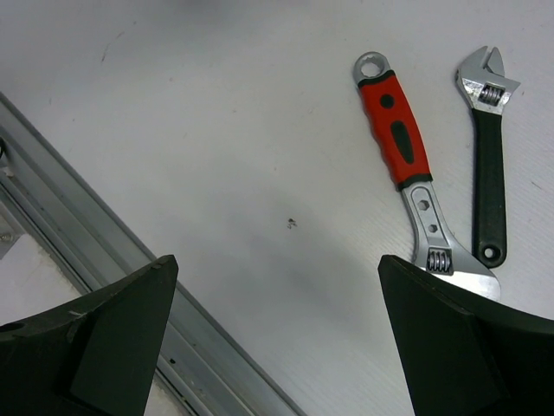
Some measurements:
Gust hitting the red-handled adjustable wrench at 439,255 on its outward-facing side: would it move left or right in the photo?
Left

To slide the black-handled wrench at 483,84 toward the centre of the photo, which side of it should I push, left or right?
Right

If you read the photo like a line of English text, does the red-handled adjustable wrench at 439,255 come after or before the middle?
After

